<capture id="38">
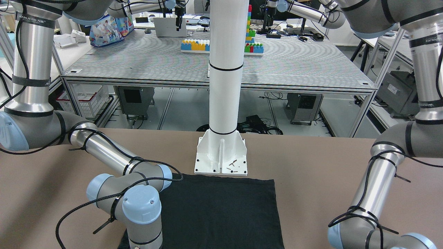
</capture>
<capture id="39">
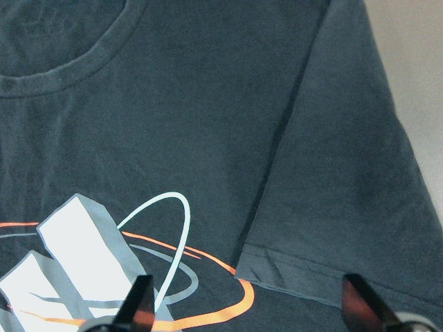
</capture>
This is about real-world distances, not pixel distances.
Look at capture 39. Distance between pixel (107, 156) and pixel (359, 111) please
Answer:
Around 18.3 centimeters
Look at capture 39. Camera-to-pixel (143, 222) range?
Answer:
Around 22.9 centimeters
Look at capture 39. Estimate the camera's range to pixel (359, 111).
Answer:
Around 22.3 centimeters
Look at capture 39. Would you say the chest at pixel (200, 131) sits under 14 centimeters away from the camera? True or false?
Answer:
False
